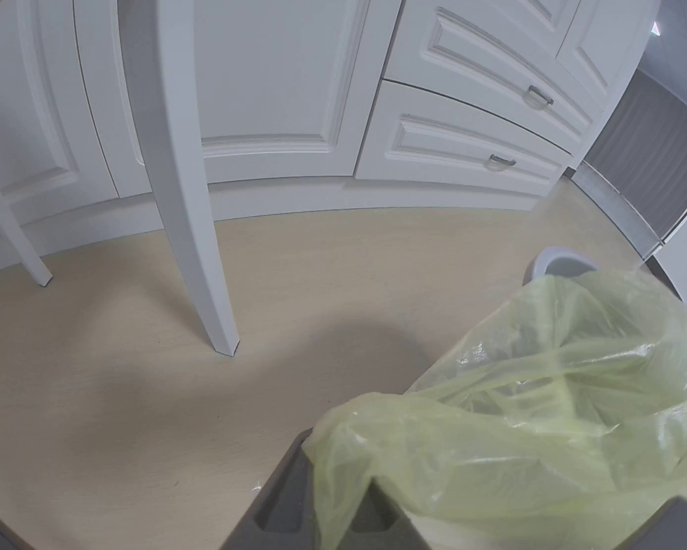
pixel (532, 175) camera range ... 26.3 inches
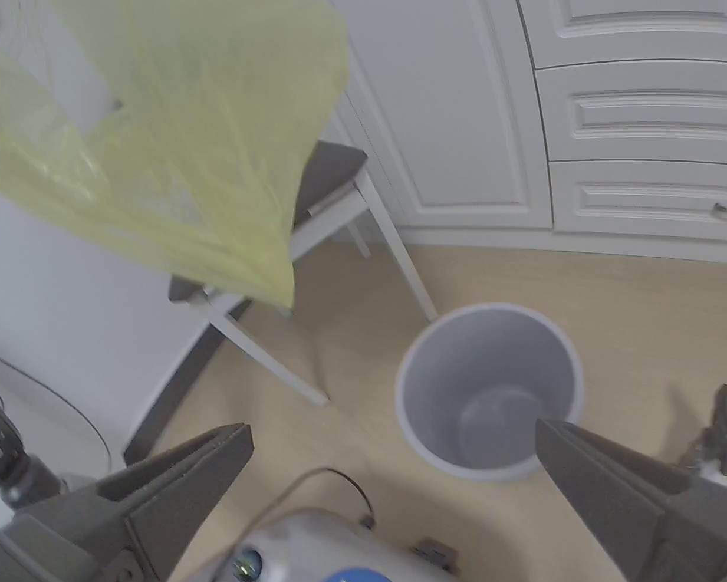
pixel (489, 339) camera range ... 17.4 inches
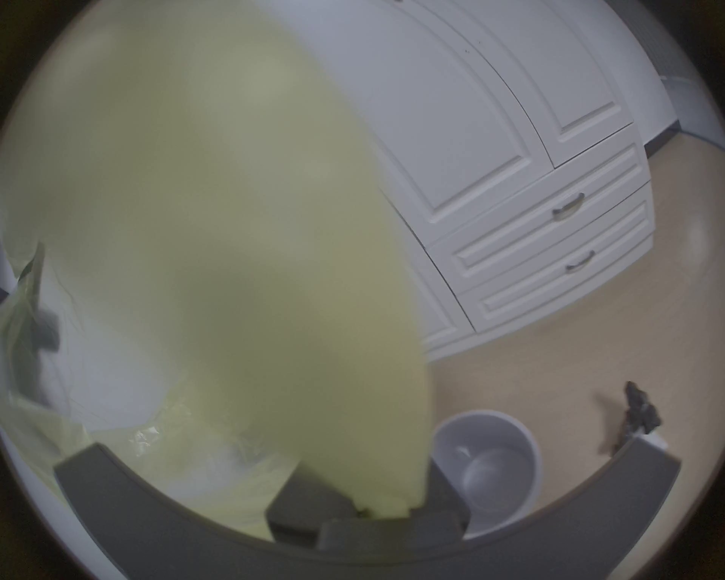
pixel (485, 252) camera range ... 18.1 inches
